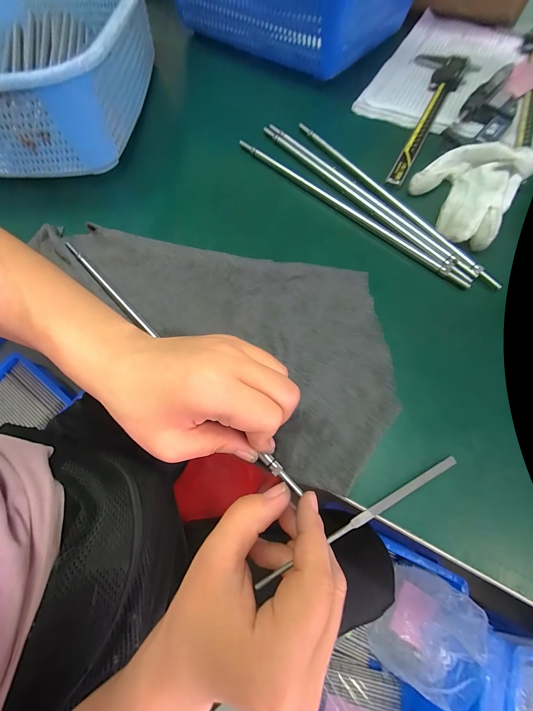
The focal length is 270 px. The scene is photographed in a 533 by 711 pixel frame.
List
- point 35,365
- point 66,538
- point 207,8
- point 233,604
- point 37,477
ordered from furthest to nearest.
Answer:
point 35,365, point 207,8, point 37,477, point 66,538, point 233,604

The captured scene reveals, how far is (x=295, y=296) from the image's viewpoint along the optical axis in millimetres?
224

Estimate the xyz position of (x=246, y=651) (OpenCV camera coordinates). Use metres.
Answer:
(-0.008, 0.123, 0.112)

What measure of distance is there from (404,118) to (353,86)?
0.08m

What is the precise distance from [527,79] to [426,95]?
0.421ft

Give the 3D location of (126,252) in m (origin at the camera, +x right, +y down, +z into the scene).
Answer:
(-0.125, -0.092, 0.241)

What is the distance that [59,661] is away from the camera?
0.698ft

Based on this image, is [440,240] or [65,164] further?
[65,164]

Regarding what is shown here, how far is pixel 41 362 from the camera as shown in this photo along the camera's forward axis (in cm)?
92.0

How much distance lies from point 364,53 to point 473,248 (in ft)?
1.19

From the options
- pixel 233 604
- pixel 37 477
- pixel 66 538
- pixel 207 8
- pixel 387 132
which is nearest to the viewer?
pixel 233 604

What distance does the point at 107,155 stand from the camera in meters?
0.28

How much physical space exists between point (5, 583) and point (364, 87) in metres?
0.62

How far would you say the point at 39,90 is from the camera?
207 mm

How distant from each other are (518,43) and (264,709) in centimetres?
73.1

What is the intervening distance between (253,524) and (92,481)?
217mm

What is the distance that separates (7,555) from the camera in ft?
0.67

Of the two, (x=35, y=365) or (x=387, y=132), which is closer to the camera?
(x=387, y=132)

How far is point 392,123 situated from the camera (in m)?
0.32

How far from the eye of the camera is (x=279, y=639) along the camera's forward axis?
11.1 centimetres

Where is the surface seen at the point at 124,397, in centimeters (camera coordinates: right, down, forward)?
(-7.5, 2.2, 14.2)

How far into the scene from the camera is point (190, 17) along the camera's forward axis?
39.6 centimetres

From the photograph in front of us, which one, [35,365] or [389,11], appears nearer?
[389,11]
